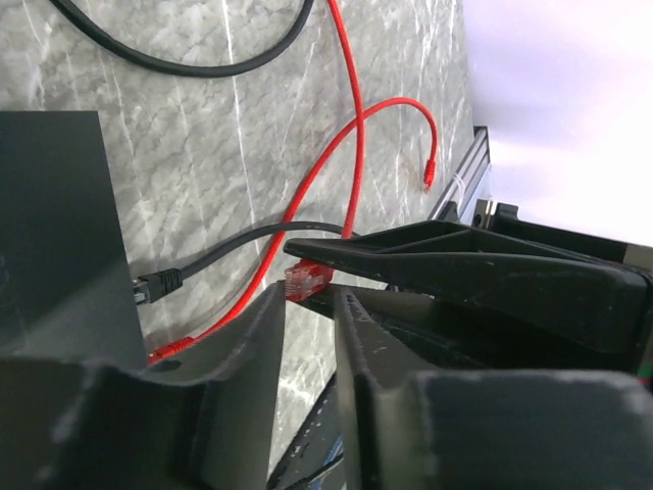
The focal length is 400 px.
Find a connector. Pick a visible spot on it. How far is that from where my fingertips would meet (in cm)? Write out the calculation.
Where the fingertips would meet: pixel (309, 295), depth ≈ 14.9 cm
Connector: pixel (307, 278), depth ≈ 15.5 cm
Forward = object depth - fingertip depth = 15.5 - 14.9 = 0.6 cm
Right of the fingertips ≈ -0.1 cm
Down from the fingertips ≈ -0.6 cm
Straight-line distance = √(forward² + right² + down²) = √(0.6² + (-0.1)² + (-0.6)²) = 0.9 cm
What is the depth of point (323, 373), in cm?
37.5
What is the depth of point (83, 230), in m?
0.16
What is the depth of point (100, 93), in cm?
18.3
